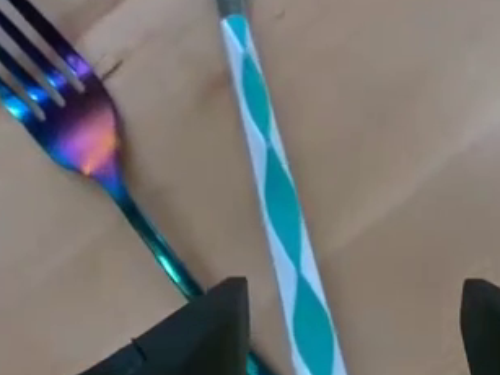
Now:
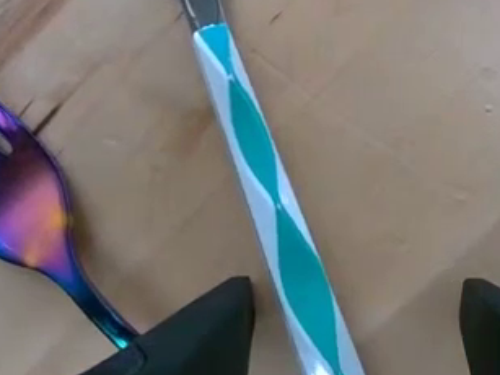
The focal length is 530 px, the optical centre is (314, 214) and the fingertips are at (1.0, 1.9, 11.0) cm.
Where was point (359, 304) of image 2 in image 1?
[324, 228]
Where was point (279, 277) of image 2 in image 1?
[264, 202]
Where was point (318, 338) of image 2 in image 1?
[291, 246]
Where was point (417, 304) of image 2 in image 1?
[368, 234]
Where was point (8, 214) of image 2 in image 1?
[76, 136]
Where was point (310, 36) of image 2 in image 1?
[302, 30]
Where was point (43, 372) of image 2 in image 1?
[87, 256]
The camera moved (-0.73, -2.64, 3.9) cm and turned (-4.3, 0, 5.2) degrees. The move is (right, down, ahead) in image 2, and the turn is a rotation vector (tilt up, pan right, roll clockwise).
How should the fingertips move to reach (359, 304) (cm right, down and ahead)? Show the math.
Same point in image 1: (324, 228)
Lens distortion: small
With the camera's turn undone = (324, 228) rotated by (4.3, 0, -5.2) degrees = (323, 187)
Disparity in y = 187 - 304 = -117 px
Pixels from centre = 187 - 214 = -27 px
Depth = (focal length * move down - pixels from centre * move ahead) / disparity = (530 * (-2.64) - (-27) * 3.9) / (-117) = (-1399.2 - (-105.3)) / (-117) = -1293.9 / (-117) = 11.1 cm
Right of the camera = (x - centre x) * depth / focal length = (359 - 314) * 11.1 / 530 = 0.9 cm
Down from the camera = (y - centre y) * depth / focal length = (304 - 214) * 11.1 / 530 = 1.9 cm
From the fingertips = (right, down, depth) - fingertips = (0.9, 1.9, 11.1) - (1.0, 1.9, 11.0) = (-0.1, 0.0, 0.1) cm
Would closing now pinch that exact spot? yes
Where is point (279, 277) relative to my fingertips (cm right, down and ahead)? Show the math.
Same point in image 1: (264, 202)
Lens distortion: small
With the camera's turn undone = (264, 202) rotated by (4.3, 0, -5.2) degrees = (261, 167)
Disparity in y = 167 - 277 = -110 px
Pixels from centre = 167 - 214 = -47 px
Depth = (focal length * move down - pixels from centre * move ahead) / disparity = (530 * (-2.64) - (-47) * 3.9) / (-110) = (-1399.2 - (-183.3)) / (-110) = -1215.9 / (-110) = 11.1 cm
Right of the camera = (x - centre x) * depth / focal length = (279 - 314) * 11.1 / 530 = -0.7 cm
Down from the camera = (y - centre y) * depth / focal length = (277 - 214) * 11.1 / 530 = 1.3 cm
From the fingertips = (right, down, depth) - fingertips = (-0.7, 1.3, 11.1) - (1.0, 1.9, 11.0) = (-1.7, -0.6, 0.1) cm
Would closing now pinch that exact spot? yes
